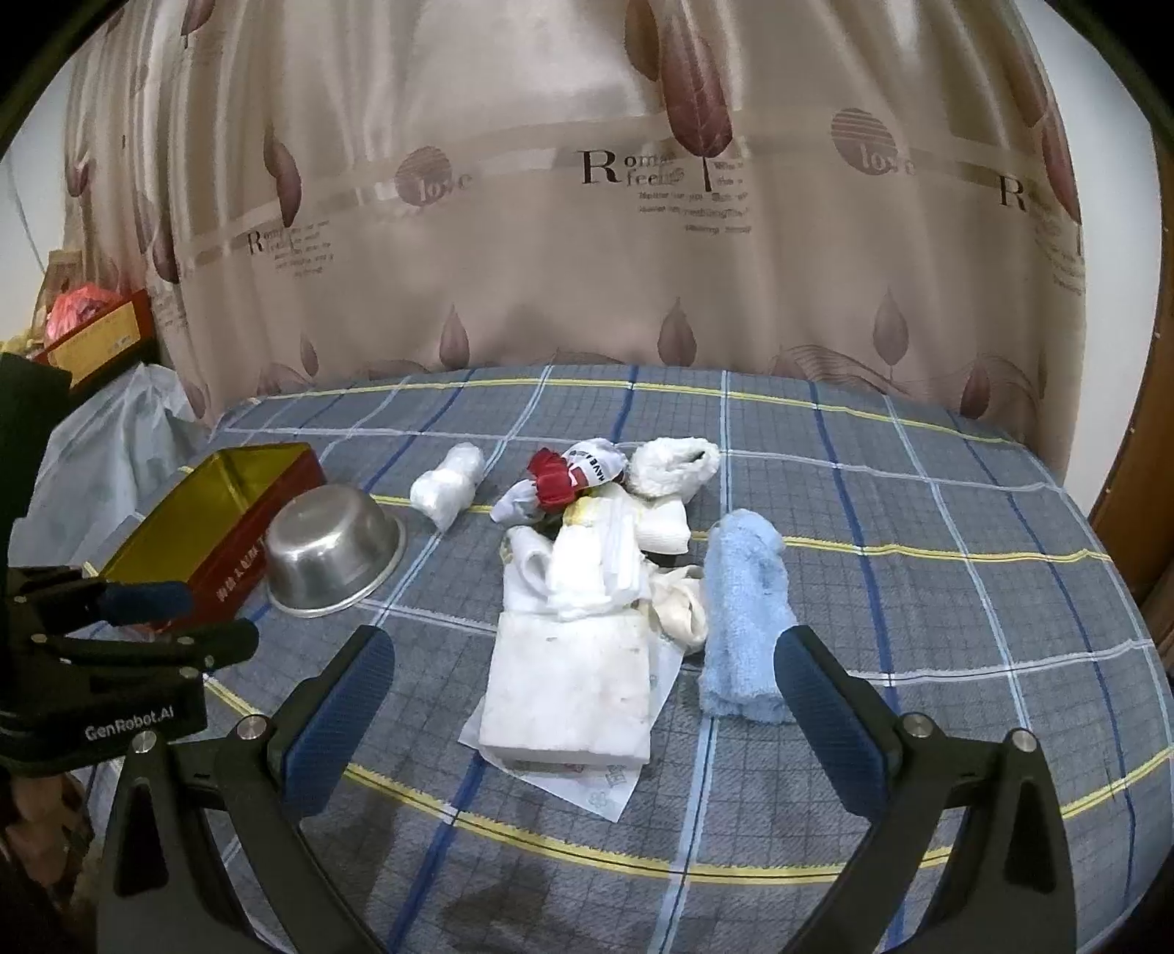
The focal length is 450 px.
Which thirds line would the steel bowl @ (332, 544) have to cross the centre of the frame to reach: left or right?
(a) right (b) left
(a)
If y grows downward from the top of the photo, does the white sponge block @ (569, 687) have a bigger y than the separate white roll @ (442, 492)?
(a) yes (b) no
(a)
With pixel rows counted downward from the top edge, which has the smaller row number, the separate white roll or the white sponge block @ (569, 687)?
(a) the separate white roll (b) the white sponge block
(a)
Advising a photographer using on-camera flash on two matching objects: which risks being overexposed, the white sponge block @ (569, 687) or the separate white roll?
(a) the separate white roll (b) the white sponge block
(b)
